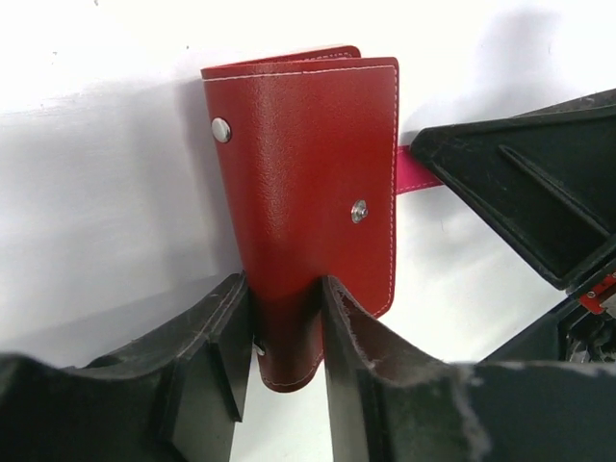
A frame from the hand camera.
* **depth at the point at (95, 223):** 4.6 in
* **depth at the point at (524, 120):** 6.0 in
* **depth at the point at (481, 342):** 10.3 in
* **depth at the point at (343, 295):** 4.6 in
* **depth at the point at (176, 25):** 4.7 in
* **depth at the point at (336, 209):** 5.4 in
